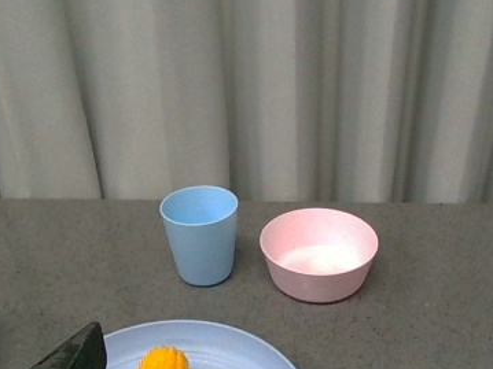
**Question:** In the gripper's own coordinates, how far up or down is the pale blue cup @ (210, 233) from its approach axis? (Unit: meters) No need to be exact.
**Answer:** Down 0.21 meters

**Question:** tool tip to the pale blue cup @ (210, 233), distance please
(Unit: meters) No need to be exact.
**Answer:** Approximately 0.43 meters

